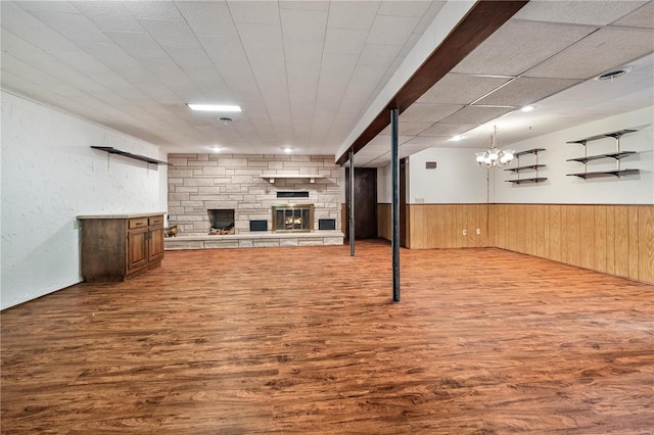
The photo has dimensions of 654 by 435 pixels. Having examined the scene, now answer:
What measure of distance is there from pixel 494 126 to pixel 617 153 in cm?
171

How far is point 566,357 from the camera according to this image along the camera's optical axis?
203cm

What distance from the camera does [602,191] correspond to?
14.9ft

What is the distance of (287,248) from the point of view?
7043 millimetres

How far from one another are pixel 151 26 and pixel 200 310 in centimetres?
259

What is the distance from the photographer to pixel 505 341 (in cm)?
228

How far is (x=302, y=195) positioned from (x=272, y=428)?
6.67 meters

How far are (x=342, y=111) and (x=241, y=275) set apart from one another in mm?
2968

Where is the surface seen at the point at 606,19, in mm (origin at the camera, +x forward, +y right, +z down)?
(1597, 1604, -1134)

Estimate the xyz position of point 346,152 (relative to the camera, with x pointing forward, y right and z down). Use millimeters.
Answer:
(6000, 430, -1399)

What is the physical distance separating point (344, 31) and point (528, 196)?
227 inches

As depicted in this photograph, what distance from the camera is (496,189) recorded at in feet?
22.7

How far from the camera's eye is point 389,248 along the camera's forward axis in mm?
6855

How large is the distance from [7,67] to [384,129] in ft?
13.6

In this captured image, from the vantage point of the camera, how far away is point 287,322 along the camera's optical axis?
2.67 meters

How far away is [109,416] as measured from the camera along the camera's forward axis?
4.89ft

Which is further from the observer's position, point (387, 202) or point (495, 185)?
point (387, 202)

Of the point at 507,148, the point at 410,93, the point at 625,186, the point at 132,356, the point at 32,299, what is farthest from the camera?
the point at 507,148

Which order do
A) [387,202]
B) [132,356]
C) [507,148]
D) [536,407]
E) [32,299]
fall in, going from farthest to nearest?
[387,202] > [507,148] > [32,299] > [132,356] > [536,407]

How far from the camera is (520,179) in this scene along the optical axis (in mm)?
6168

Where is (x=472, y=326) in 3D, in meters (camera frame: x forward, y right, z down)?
(2.55, 1.34, 1.00)

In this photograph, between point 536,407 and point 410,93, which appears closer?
point 536,407

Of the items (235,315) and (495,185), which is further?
(495,185)
